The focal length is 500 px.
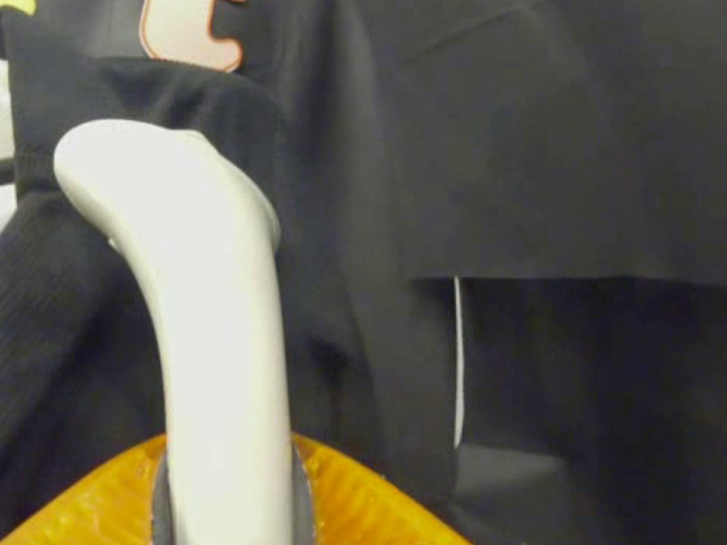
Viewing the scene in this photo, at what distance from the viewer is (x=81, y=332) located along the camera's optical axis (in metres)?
0.163

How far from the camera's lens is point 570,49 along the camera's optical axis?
0.473 metres

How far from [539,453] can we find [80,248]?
2.499 ft

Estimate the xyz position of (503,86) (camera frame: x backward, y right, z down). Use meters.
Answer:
(-0.566, 0.186, -0.253)

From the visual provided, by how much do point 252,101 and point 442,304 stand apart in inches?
23.44

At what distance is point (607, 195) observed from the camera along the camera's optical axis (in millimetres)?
490

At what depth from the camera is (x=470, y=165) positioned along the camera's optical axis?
0.642 meters

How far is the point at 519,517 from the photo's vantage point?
0.741 meters

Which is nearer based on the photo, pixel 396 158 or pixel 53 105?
pixel 53 105

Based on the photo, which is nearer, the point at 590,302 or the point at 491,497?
the point at 590,302

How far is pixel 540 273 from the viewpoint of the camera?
58.7 cm

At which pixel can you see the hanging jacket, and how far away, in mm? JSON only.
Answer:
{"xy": [100, 326], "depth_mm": 171}

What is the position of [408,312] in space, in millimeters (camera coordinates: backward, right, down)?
(-772, 71, 70)

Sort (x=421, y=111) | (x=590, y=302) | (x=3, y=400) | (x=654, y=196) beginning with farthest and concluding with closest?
(x=421, y=111) > (x=590, y=302) > (x=654, y=196) > (x=3, y=400)

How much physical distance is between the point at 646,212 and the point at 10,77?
53.7 centimetres

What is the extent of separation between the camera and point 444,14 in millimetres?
605

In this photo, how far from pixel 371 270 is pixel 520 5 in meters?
0.493

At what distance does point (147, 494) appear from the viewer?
0.323 feet
